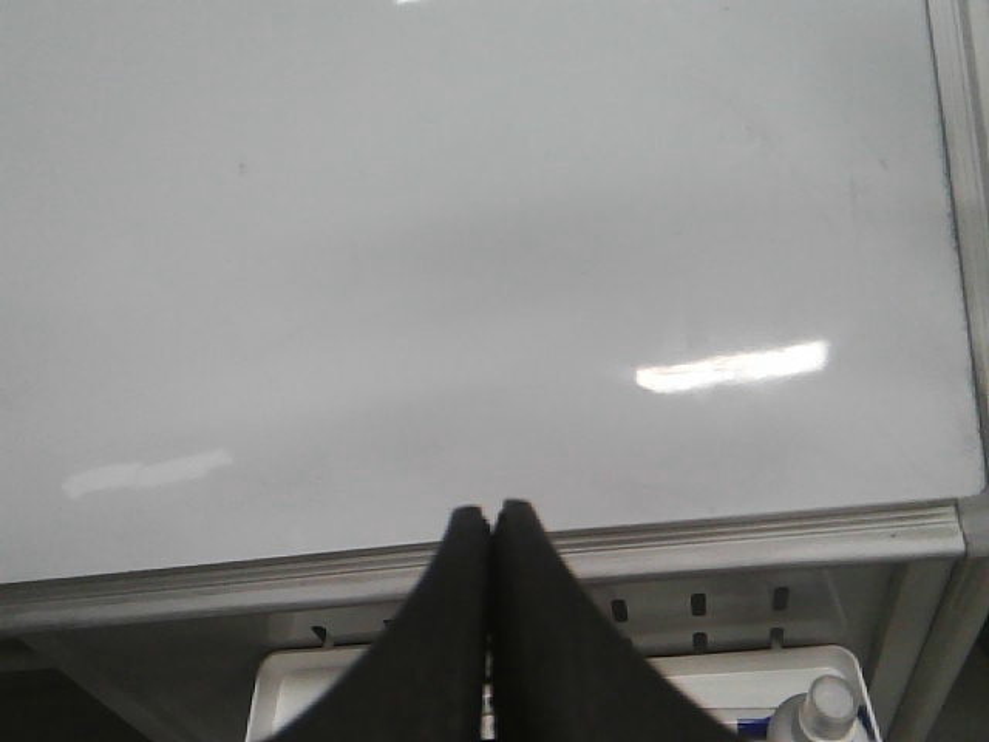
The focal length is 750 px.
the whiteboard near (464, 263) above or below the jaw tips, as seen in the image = Above
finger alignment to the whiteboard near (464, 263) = Left 12 millimetres / up 4 millimetres
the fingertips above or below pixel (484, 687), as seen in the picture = Above
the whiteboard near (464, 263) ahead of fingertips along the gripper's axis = 177 millimetres
